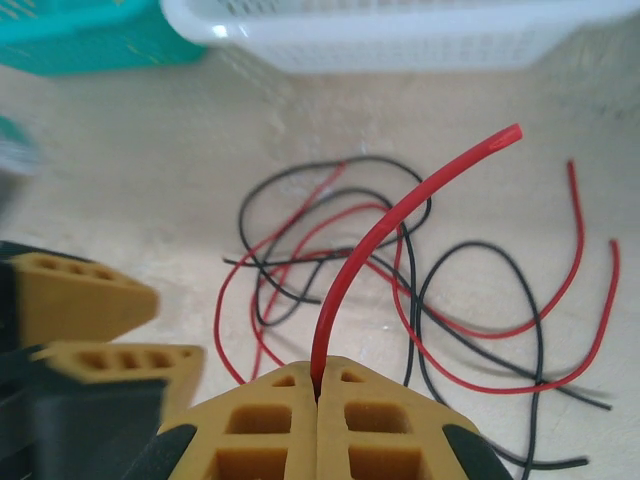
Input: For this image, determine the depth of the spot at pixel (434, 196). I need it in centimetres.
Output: That's 27.7 centimetres.
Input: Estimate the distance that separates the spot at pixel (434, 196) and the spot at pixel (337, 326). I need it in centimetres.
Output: approx 11.5 centimetres
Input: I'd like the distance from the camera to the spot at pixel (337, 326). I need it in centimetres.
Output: Its depth is about 28.1 centimetres.
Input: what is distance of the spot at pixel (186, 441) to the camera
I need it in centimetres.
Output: Around 6.0 centimetres.
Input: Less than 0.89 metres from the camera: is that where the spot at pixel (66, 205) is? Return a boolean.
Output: True
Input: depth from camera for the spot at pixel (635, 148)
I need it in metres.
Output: Looks like 0.247 metres.
